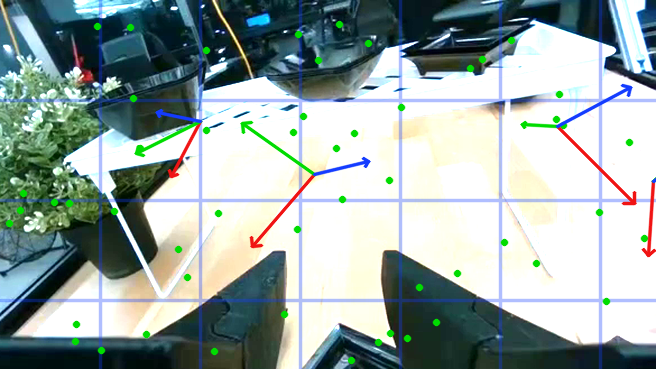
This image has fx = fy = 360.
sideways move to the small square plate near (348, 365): Right 2 cm.
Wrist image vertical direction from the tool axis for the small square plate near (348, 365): Down.
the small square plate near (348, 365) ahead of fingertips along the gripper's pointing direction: 9 cm.
